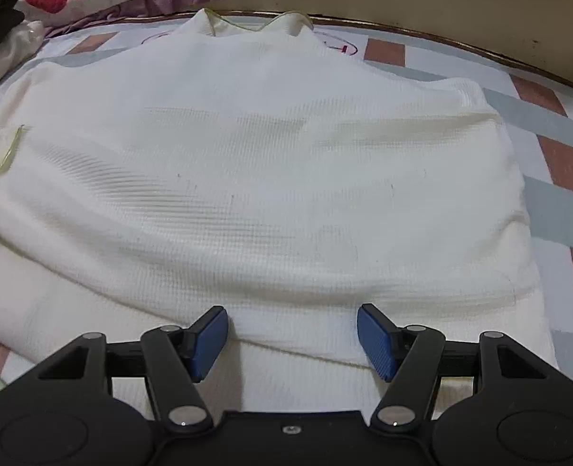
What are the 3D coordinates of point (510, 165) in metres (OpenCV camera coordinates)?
(0.156, -0.048, 0.209)

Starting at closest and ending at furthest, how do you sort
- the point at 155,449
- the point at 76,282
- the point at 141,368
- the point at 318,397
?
the point at 155,449
the point at 141,368
the point at 318,397
the point at 76,282

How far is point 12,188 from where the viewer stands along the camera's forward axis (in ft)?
0.70

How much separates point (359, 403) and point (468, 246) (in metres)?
0.10

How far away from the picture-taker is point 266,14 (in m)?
0.43

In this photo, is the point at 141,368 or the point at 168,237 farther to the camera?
the point at 168,237

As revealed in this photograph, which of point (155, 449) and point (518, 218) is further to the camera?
point (518, 218)

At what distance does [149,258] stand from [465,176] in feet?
0.65

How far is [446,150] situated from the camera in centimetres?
22.5

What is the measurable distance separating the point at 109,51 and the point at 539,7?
0.57 metres

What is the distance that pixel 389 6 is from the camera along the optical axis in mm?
377

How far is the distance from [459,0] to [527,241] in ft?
1.12

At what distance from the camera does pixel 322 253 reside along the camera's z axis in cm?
18.1

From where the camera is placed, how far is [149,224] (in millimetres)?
192

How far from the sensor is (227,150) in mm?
226

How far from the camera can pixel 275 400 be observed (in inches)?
5.67

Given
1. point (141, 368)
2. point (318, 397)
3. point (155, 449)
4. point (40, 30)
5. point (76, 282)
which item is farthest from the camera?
point (40, 30)

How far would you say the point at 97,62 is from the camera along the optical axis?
336mm

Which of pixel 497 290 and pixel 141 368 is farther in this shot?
pixel 497 290

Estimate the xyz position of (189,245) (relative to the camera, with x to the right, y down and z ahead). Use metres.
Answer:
(-0.051, 0.007, 0.181)

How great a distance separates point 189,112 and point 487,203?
8.58 inches

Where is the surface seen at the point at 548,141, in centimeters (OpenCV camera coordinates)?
(25.4, -8.9, 26.7)

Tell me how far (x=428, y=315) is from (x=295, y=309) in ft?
0.22
